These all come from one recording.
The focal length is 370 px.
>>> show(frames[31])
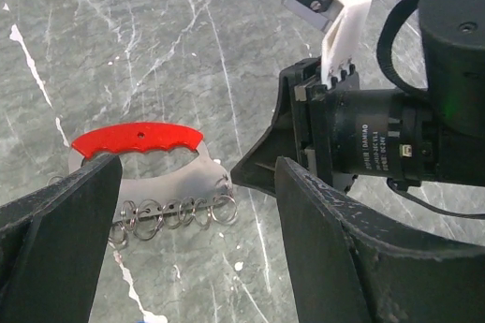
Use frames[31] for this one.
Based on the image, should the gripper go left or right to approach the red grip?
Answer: left
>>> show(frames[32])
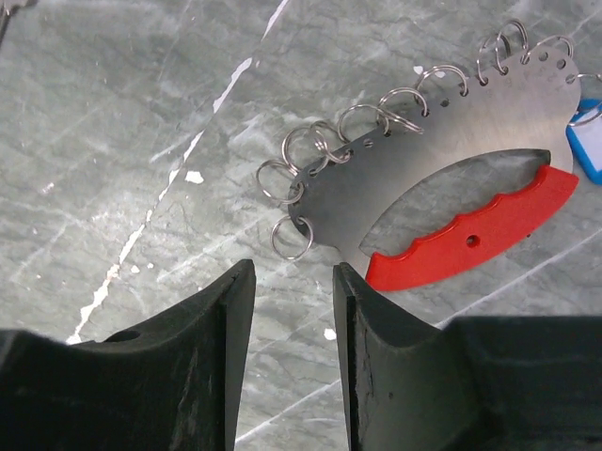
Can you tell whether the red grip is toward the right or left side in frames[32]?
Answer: right
